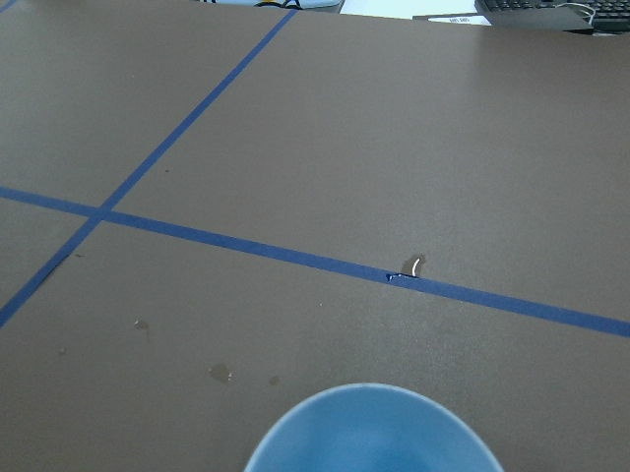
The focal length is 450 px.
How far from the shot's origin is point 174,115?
412 mm

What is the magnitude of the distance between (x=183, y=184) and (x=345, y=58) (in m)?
0.241

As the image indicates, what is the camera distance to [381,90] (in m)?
0.429

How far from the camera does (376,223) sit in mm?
305

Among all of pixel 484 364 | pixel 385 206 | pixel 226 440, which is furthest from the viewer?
pixel 385 206

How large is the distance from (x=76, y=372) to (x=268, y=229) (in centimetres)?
13.8

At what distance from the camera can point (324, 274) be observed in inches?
10.87

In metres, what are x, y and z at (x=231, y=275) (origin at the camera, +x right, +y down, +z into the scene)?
(-0.051, 0.026, 0.279)

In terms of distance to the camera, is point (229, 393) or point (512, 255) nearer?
point (229, 393)

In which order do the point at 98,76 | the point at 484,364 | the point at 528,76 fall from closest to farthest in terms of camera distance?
1. the point at 484,364
2. the point at 528,76
3. the point at 98,76

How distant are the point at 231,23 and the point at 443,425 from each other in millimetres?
539

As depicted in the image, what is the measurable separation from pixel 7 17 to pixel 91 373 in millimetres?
598

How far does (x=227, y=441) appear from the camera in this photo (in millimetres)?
210

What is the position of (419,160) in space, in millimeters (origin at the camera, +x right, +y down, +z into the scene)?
(81, -57, 352)

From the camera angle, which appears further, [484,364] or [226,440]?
[484,364]

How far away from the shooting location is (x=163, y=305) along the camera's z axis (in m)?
0.265

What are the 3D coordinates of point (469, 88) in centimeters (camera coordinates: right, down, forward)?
(14.4, -13.7, 42.5)

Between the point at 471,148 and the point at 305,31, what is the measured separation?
276 millimetres

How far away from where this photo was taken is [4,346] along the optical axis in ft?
0.819

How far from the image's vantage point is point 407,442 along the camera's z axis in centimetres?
16.1

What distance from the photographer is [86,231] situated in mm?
311

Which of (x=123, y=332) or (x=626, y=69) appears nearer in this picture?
(x=123, y=332)

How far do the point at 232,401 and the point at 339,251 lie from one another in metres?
0.112
